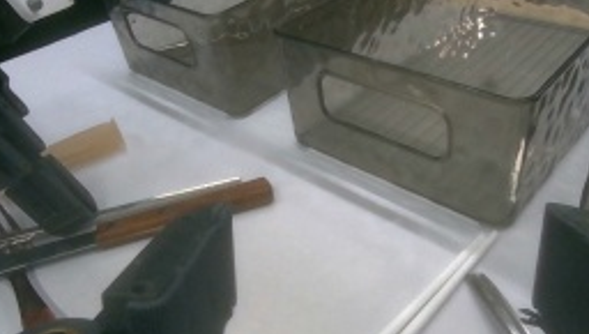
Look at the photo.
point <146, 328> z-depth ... 6.6 centimeters.
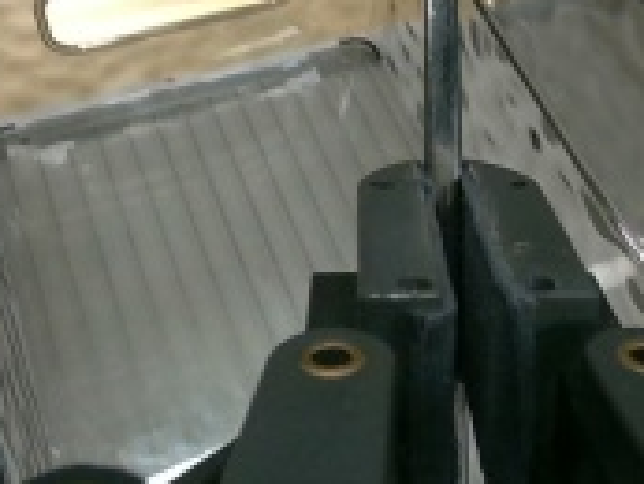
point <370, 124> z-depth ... 29.4 centimeters.
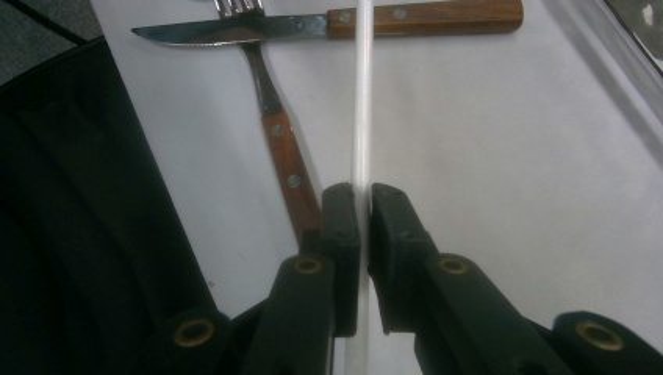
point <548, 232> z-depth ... 16.1 centimeters.
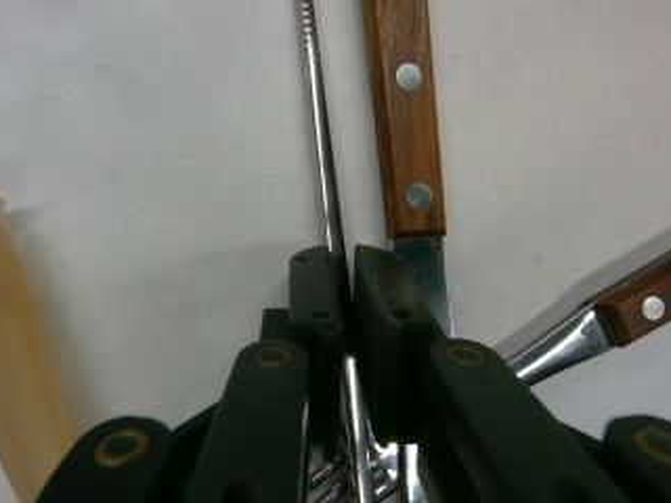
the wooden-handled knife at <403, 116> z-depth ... 10.6 centimeters.
